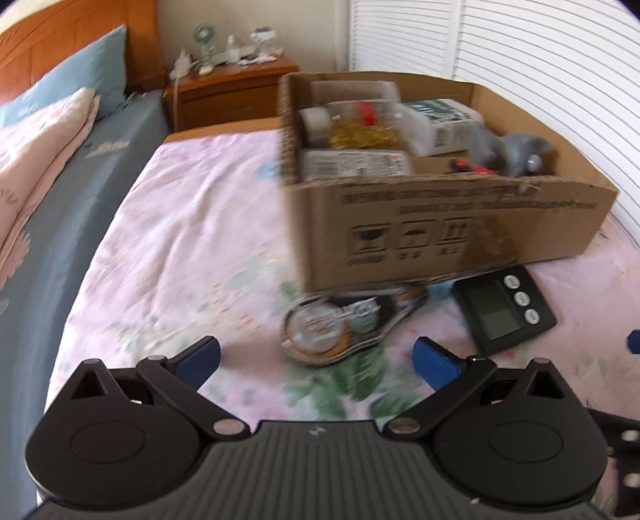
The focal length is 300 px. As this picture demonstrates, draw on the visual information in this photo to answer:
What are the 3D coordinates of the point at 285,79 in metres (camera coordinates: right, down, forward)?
(-0.031, -0.190, 0.254)

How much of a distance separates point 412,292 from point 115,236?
0.785ft

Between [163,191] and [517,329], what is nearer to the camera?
[517,329]

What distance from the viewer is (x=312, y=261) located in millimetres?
150

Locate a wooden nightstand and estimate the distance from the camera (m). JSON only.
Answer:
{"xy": [236, 88], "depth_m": 0.843}

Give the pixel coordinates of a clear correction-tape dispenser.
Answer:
(344, 324)

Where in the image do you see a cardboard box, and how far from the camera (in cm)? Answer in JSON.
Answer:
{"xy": [452, 232], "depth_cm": 14.5}

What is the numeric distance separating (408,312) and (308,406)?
74mm

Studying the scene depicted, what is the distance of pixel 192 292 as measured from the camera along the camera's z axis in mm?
179

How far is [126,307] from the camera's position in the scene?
171 mm

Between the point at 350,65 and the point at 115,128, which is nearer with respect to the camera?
the point at 115,128

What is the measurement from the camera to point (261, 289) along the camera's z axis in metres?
0.179

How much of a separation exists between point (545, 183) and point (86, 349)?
29.4 centimetres

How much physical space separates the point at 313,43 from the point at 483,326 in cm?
141.5

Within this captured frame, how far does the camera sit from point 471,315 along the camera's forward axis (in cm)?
15.4

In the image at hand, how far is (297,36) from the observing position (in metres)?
1.036

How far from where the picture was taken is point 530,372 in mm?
75

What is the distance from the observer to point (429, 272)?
169 mm

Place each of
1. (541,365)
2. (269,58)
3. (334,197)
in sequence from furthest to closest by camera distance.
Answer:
(269,58), (334,197), (541,365)

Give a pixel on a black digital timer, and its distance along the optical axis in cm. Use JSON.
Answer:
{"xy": [506, 310], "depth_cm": 15.4}

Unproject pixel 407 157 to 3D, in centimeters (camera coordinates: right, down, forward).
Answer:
(7.2, -9.1, 22.1)
